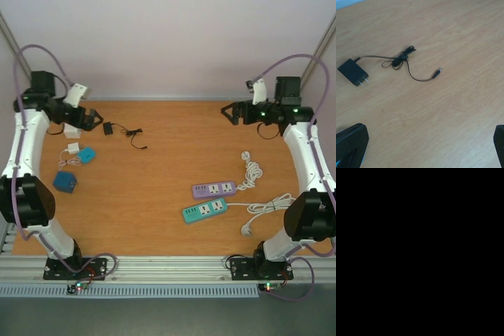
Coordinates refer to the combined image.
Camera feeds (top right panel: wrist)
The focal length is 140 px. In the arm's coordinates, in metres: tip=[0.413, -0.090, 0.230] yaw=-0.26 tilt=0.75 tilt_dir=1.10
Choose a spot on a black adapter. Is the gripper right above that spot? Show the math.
Black adapter: at (352, 71)
Spot straight below the gripper: (411, 124)
Error right in the image ≈ -0.129 m
Error up in the image ≈ 0.103 m
Image right, in the arm's axes = (cos(yaw), sin(yaw)) = (cos(-0.26), sin(-0.26)) = (0.966, -0.257)
Image up, in the arm's axes = (-sin(yaw), cos(yaw)) = (0.257, 0.966)
Move = error right · image right + error up · image up = -0.129 · (0.966, -0.257) + 0.103 · (0.257, 0.966) = (-0.098, 0.133) m
Target = tip + move = (0.413, -0.090) + (-0.098, 0.133) = (0.315, 0.043) m
Length of the move = √((-0.098)² + 0.133²) = 0.165 m
Lined up (within 0.02 m)? 0.165 ≥ 0.02, so no
